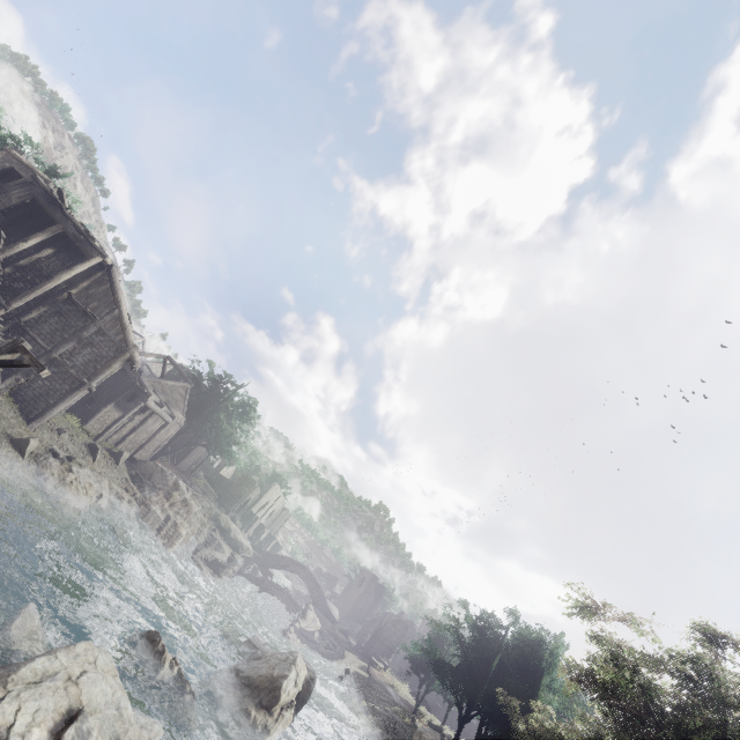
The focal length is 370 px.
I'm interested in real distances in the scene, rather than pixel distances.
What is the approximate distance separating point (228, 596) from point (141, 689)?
79.1ft

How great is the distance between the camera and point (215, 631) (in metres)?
22.2

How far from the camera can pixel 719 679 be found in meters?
12.2

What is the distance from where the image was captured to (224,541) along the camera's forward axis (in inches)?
1660

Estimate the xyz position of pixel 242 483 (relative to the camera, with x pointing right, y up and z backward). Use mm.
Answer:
(-20417, -18199, -59125)

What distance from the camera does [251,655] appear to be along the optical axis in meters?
19.8

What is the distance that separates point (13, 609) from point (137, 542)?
557 inches

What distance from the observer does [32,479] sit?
18.4 metres

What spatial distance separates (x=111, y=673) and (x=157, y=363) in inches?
2268

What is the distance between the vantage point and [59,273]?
67.8 ft

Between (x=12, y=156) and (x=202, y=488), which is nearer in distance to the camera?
(x=12, y=156)

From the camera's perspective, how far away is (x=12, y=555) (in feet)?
44.5

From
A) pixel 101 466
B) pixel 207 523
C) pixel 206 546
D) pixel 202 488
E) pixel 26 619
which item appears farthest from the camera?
pixel 202 488

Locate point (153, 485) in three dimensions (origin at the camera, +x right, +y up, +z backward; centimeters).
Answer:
(-1791, -950, -3056)

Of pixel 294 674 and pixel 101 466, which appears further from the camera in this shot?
pixel 101 466

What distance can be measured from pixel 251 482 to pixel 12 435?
43.0m

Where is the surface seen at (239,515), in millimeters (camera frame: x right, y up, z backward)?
(-21995, -24536, -62562)

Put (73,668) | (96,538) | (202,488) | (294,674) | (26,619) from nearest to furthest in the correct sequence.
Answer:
1. (73,668)
2. (26,619)
3. (294,674)
4. (96,538)
5. (202,488)

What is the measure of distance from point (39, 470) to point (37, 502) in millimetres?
2576

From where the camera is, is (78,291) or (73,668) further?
(78,291)

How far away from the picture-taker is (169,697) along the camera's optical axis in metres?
12.7

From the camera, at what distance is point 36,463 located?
1947cm

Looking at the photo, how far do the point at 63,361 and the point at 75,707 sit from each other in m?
19.6
